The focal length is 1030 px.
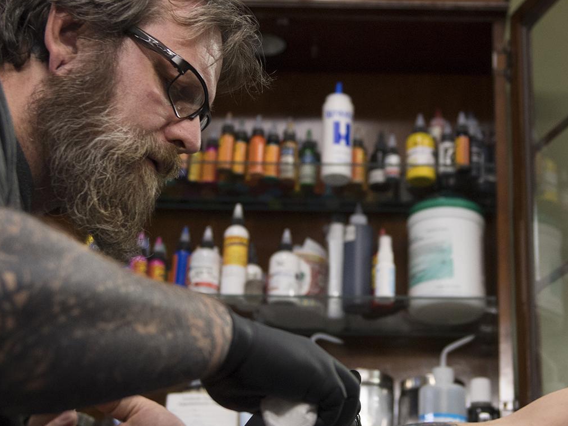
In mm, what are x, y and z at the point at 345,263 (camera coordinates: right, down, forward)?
(151, 124, 2519)

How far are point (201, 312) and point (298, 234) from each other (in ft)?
5.95

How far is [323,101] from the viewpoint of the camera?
2.83 m

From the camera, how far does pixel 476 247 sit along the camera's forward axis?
2.44m

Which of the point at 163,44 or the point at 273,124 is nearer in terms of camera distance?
the point at 163,44

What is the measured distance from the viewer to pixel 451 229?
2.42 metres

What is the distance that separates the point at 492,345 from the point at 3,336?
1880 mm

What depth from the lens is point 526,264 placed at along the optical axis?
7.99ft

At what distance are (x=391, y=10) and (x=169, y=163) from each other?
1.23 metres

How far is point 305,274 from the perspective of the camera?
2496 mm

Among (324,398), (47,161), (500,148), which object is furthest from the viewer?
(500,148)

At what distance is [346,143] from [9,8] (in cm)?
132

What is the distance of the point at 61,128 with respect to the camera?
4.26 feet

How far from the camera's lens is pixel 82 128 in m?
1.31

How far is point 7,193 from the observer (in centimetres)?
104

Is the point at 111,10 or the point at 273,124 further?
the point at 273,124

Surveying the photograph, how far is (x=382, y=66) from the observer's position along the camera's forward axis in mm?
2807

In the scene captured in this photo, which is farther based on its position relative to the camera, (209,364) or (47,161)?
(47,161)

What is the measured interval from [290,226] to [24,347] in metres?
1.92

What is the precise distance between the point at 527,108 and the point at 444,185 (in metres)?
0.28

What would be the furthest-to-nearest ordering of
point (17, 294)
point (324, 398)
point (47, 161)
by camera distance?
point (47, 161) > point (324, 398) > point (17, 294)

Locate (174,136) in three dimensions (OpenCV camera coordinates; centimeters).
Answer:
(-15, -11, 144)

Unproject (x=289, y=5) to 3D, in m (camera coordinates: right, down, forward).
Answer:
(0.01, -0.51, 2.54)
